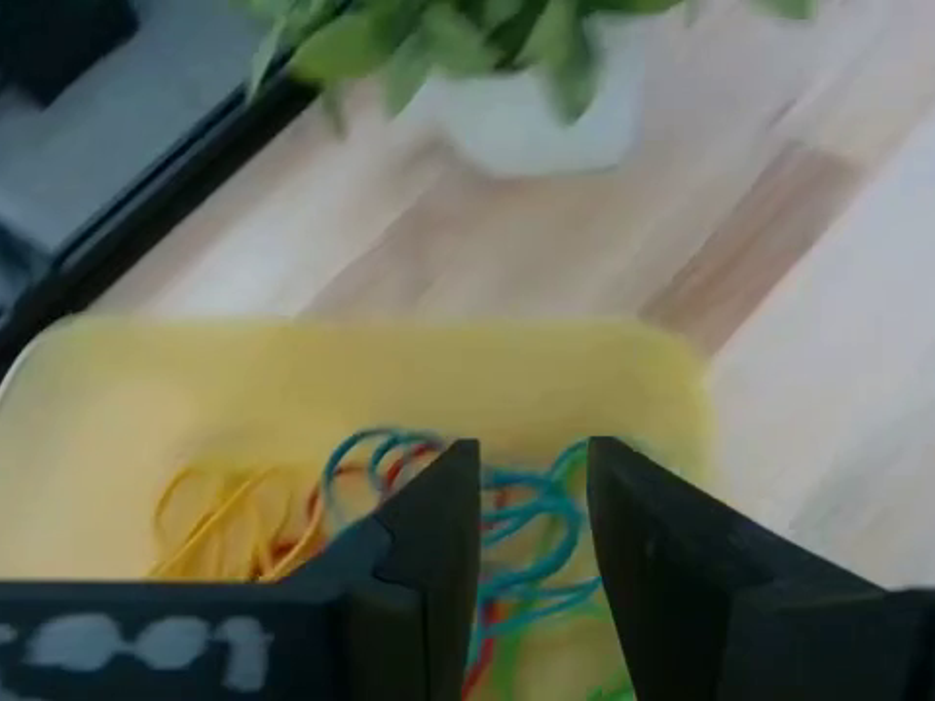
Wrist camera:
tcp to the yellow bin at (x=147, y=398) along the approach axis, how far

94 millimetres

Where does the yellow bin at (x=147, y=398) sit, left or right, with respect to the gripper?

left

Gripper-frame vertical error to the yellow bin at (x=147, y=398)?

down: 29 millimetres

